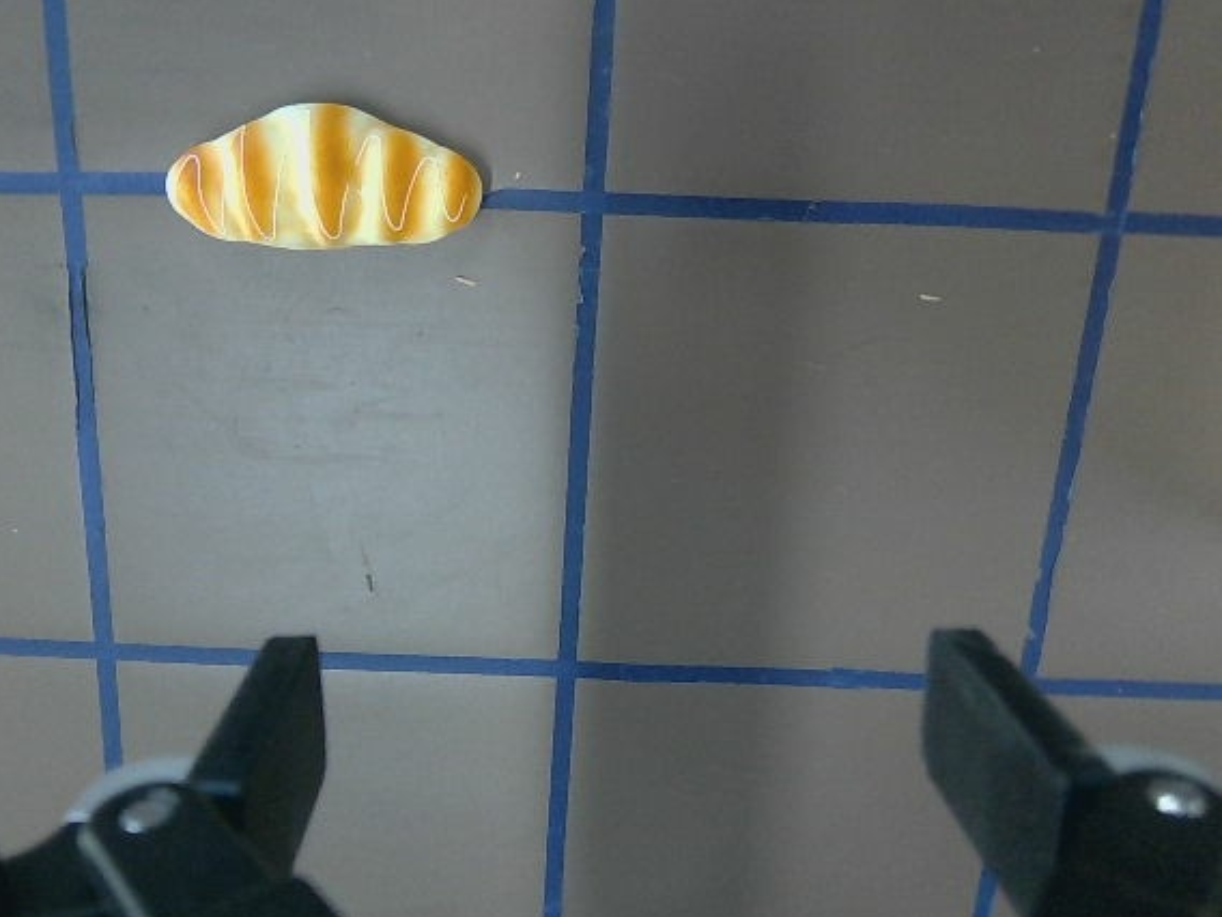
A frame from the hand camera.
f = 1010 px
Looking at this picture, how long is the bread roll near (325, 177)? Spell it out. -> five inches
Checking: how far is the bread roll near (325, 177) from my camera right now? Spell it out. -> seventeen inches
